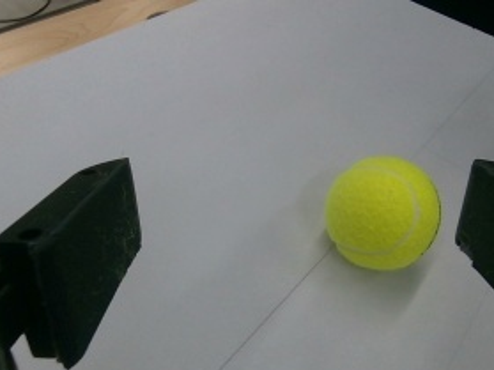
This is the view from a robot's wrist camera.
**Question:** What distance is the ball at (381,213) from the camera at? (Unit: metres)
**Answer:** approx. 0.196 metres

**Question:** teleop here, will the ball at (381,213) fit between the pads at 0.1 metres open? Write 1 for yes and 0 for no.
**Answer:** 1

